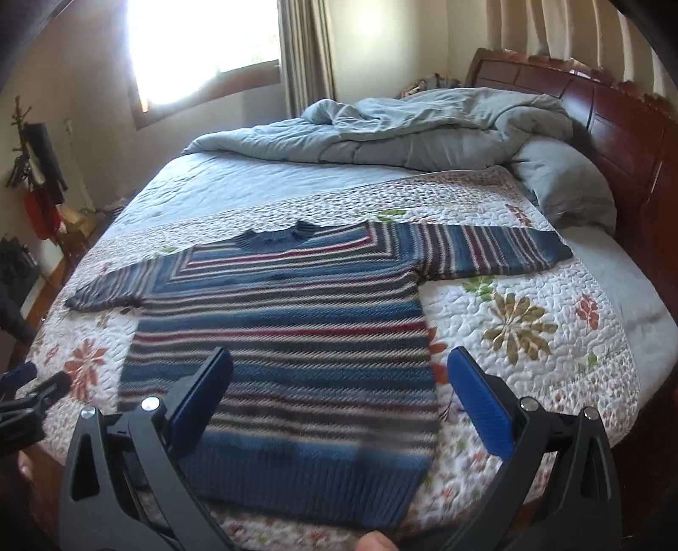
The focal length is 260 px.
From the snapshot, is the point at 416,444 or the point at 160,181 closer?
the point at 416,444

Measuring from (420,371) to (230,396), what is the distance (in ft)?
0.817

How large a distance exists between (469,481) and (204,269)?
583 mm

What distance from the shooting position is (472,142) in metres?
0.611

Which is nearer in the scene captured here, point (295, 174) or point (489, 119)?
point (489, 119)

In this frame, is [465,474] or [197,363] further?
[197,363]

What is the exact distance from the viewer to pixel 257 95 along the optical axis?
61.51 inches

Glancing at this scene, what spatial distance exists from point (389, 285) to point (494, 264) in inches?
8.26

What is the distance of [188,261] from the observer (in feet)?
1.731

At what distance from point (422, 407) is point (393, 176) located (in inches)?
26.88

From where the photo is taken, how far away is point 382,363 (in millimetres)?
315

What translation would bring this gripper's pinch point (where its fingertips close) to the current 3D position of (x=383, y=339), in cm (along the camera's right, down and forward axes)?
(5.7, 4.5, 21.0)

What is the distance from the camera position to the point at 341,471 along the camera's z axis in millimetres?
229

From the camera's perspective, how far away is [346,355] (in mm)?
330

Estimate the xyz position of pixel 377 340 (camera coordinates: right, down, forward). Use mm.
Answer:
(49, 83, 340)

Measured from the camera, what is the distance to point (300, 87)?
4.754 feet

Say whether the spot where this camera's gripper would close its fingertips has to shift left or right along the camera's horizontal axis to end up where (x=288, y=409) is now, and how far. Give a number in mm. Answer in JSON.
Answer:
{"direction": "left", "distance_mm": 64}

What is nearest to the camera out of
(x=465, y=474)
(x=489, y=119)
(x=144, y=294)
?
(x=465, y=474)

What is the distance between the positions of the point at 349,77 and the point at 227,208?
1.497m

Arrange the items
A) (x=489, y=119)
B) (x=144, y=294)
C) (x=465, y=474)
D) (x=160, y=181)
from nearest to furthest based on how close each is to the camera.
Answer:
1. (x=465, y=474)
2. (x=144, y=294)
3. (x=489, y=119)
4. (x=160, y=181)

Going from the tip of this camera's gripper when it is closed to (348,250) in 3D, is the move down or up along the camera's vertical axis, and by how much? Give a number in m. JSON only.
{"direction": "up", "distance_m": 0.090}

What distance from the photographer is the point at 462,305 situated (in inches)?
14.65

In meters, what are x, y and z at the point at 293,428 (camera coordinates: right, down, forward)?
(-0.056, 0.178, 0.271)

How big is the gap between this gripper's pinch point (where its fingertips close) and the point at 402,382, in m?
0.204

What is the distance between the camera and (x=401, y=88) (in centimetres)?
158.7

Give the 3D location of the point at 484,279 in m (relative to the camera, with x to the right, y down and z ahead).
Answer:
(0.251, 0.001, 0.407)

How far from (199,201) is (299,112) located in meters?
1.176
